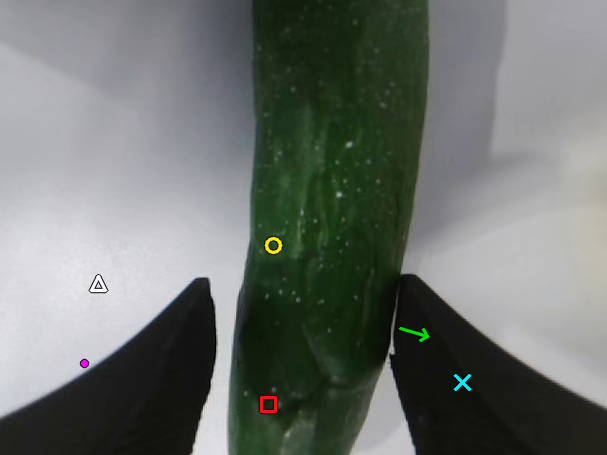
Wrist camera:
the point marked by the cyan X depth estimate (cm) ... 7.4
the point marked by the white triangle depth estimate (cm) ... 16.3
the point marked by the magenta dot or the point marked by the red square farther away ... point marked by the magenta dot
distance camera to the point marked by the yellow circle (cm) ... 9.9
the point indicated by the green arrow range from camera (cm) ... 9.1
